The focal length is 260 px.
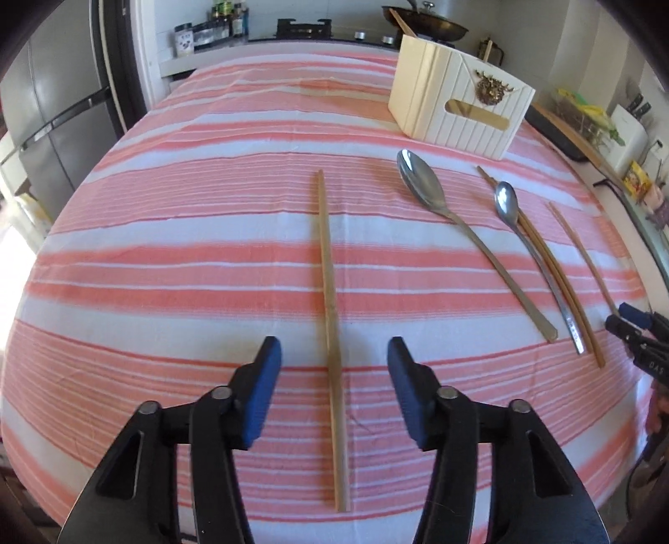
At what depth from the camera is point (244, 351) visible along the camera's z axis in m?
0.12

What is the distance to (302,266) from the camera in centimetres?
15.6

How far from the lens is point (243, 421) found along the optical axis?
0.07m

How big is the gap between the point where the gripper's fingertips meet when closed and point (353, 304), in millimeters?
27

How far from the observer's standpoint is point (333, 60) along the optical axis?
17.94 inches

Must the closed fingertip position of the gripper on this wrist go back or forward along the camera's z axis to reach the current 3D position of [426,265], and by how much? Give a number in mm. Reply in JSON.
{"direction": "forward", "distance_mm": 34}

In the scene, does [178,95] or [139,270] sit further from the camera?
[178,95]

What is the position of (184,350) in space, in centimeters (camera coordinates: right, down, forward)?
(-8.0, 4.0, 12.0)

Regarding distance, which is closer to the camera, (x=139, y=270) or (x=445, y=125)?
(x=139, y=270)

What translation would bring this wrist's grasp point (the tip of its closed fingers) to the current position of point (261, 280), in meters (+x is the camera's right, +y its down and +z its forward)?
(-0.042, -0.033, 0.017)

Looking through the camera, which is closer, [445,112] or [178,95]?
[445,112]

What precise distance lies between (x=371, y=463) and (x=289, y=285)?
10.6 centimetres

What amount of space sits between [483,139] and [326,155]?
206 mm

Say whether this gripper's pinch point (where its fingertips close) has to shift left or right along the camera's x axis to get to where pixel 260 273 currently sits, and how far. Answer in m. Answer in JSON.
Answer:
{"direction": "left", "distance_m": 0.043}

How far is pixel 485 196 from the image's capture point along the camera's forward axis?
8.73 inches

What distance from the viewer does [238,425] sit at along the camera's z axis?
0.06m

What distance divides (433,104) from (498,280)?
20.0cm

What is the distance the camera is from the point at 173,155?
8.50 inches

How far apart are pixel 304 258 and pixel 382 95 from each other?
357 millimetres

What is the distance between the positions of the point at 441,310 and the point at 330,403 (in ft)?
0.28

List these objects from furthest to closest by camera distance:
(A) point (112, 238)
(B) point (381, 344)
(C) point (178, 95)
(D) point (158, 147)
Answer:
(C) point (178, 95)
(D) point (158, 147)
(A) point (112, 238)
(B) point (381, 344)

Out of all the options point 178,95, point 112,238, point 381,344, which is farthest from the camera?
point 178,95

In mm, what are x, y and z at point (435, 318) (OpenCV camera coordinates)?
(61, 25, 144)

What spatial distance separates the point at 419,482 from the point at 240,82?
0.57 m

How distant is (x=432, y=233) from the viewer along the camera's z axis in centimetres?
18.1

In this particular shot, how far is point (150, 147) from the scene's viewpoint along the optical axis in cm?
22.6

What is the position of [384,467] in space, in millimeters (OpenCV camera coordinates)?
(25, 91, 97)
